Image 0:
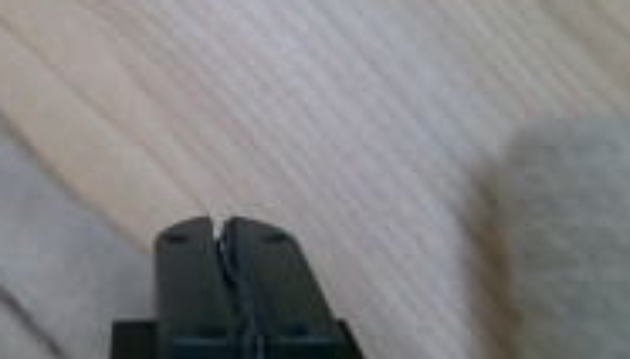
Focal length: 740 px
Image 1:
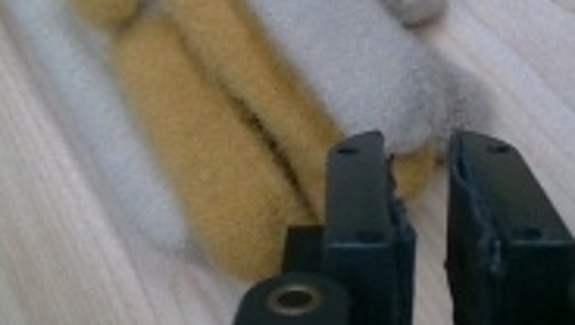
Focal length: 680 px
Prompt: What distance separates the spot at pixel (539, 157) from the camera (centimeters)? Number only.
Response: 15.1

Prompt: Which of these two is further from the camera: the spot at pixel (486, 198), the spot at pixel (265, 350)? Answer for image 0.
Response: spot at pixel (486, 198)

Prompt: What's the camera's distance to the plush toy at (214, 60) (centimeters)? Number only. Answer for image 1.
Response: 15.1

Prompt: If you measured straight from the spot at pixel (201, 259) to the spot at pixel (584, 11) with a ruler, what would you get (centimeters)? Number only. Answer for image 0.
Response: 9.8

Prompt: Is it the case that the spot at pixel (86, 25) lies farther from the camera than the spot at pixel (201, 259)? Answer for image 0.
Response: Yes

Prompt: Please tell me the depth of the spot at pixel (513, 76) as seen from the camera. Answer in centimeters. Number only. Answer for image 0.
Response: 14.8

